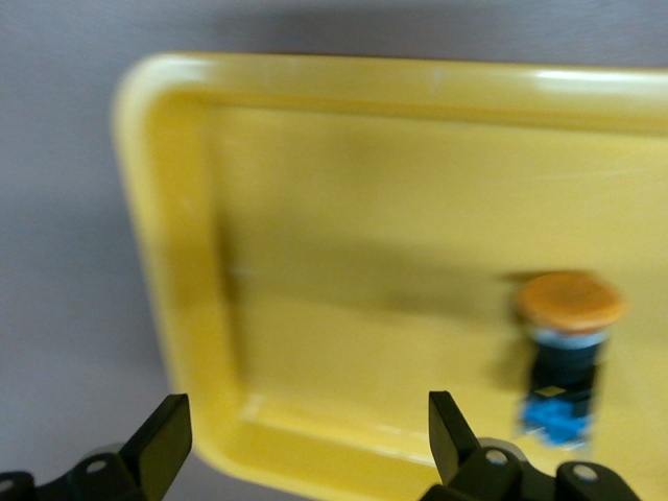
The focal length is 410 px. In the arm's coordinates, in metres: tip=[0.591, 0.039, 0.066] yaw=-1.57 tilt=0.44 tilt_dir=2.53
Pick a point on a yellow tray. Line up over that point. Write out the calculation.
Yellow tray: at (344, 214)
Going straight down, the gripper lands at: (348, 304)
Gap right in the picture: about -0.002 m
Gap up in the picture: about 0.054 m
Picture right, in the arm's axes = (cos(yaw), sin(yaw)) = (cos(-1.57), sin(-1.57)) = (0.001, -1.000)
Picture up, in the arm's axes = (-sin(yaw), cos(yaw)) = (1.000, 0.001)
Move = gap right * picture right + gap up * picture up = -0.002 * (0.001, -1.000) + 0.054 * (1.000, 0.001) = (0.054, 0.002) m
Target = tip + move = (0.591, 0.039) + (0.054, 0.002) = (0.645, 0.041) m
Distance to move = sqrt(0.054^2 + 0.002^2) = 0.054 m
Lined up before the move (within 0.02 m)? 0.054 >= 0.02, so no
